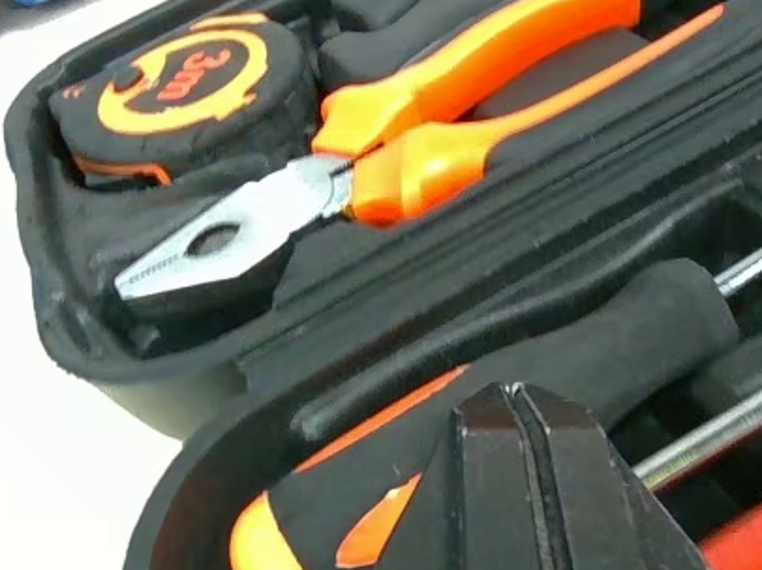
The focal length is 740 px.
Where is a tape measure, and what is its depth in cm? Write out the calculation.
Pixel: (220, 87)
Opposite edges: (61, 128), (310, 73)
Size in pixels = sqrt((310 - 61)^2 + (128 - 73)^2) = 255 px
Physical size: about 5.7 cm
Distance from the camera = focal length * physical size / size in pixels = 740 * 5.7 / 255 = 16.5 cm
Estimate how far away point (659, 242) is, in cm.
12.9
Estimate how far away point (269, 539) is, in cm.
10.2
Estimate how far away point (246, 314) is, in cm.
14.0
